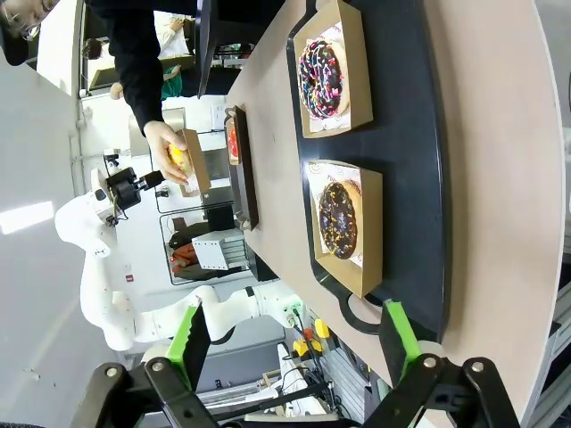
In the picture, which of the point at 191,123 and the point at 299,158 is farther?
the point at 191,123

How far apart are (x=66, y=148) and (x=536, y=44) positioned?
165.91 inches

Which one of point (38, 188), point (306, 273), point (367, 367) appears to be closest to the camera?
point (306, 273)

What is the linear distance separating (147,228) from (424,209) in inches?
167.44

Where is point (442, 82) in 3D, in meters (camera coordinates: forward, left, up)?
(0.225, -0.126, 0.113)

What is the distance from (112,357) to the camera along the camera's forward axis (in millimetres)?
3578

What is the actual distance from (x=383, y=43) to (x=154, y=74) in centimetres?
58.6

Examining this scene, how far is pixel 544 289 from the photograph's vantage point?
165 millimetres

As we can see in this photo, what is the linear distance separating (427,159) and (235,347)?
4.919m

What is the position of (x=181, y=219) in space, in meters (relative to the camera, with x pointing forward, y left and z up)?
(4.180, 1.403, 0.018)

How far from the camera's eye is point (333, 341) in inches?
36.11

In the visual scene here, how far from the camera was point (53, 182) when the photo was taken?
2783 mm

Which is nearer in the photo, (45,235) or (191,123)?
(45,235)

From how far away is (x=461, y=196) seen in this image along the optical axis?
23.3 centimetres

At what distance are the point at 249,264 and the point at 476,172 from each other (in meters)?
2.079

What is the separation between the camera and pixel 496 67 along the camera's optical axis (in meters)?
0.171

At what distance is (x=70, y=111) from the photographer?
327.6 cm

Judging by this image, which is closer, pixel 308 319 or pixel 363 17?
pixel 363 17

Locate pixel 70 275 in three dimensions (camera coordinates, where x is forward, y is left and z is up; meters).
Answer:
(2.915, 2.323, -0.582)

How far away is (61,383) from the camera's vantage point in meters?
2.053

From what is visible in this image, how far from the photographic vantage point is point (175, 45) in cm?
203.2

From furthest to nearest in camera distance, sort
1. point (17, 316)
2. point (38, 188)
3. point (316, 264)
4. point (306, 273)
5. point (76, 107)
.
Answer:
point (76, 107) → point (38, 188) → point (17, 316) → point (306, 273) → point (316, 264)

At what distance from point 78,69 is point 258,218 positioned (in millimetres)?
4260
